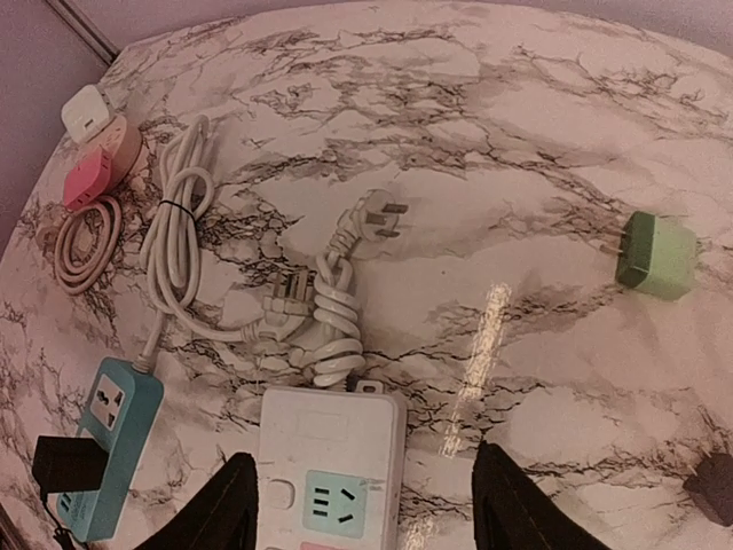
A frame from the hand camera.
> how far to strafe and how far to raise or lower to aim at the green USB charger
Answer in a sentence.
To point right at the green USB charger, I need to shift 0.168 meters to the right and 0.020 meters up.
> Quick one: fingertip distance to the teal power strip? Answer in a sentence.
Measured from the fingertips, the teal power strip is 0.225 meters away.
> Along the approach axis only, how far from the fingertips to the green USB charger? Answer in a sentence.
The approach depth from the fingertips to the green USB charger is about 0.102 meters.
